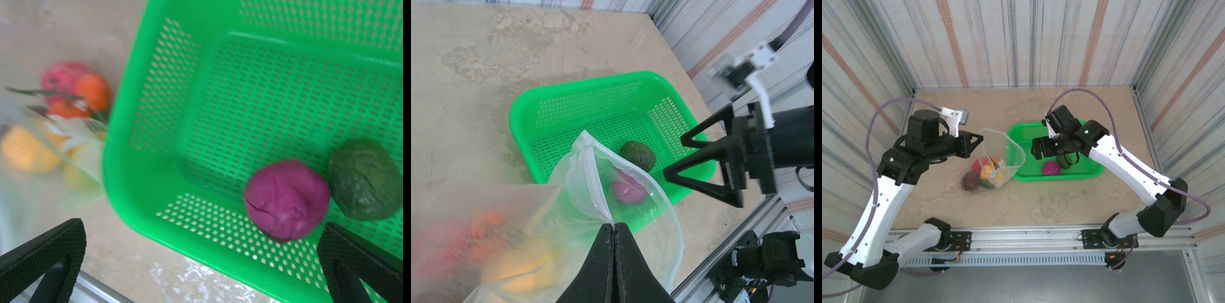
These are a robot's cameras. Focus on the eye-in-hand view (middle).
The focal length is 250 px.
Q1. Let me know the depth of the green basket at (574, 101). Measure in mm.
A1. 452 millimetres from the camera.

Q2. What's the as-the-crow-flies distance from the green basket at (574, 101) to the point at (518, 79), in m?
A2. Estimated: 0.14 metres.

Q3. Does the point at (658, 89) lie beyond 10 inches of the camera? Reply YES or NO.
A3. YES

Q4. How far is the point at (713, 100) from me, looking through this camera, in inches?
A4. Its depth is about 32 inches.

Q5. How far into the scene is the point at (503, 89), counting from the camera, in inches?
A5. Close to 18 inches.

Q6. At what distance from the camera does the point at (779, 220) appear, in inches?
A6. About 27 inches from the camera.

